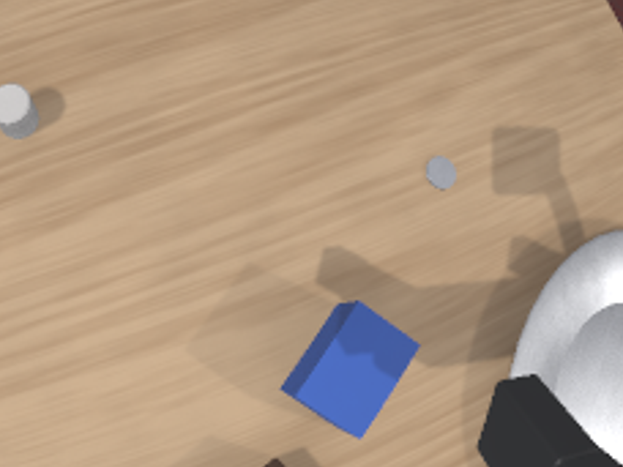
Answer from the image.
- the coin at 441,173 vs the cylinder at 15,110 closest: the cylinder
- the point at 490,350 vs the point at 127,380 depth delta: 6.2 centimetres
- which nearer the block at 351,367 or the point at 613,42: the block at 351,367
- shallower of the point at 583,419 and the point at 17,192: the point at 17,192
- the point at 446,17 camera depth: 40.7 centimetres
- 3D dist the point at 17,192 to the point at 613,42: 49.0 centimetres
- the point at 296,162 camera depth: 35.5 centimetres
